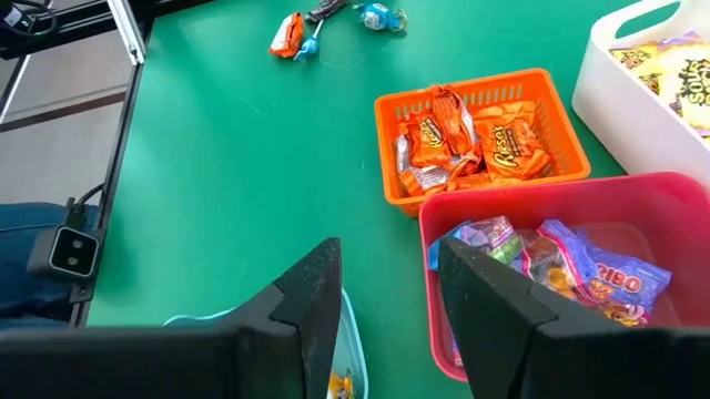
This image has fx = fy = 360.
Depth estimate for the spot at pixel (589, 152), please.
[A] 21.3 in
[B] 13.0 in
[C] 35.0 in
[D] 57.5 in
B
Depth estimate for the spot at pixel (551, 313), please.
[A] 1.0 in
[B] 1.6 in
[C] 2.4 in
C
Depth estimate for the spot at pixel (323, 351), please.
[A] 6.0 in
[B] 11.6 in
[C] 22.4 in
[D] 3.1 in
D
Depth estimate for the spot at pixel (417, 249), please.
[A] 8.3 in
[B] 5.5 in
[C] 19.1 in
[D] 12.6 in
D
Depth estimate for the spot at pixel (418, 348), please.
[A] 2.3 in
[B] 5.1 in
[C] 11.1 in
C
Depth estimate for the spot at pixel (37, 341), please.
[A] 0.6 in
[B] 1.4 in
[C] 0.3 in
B
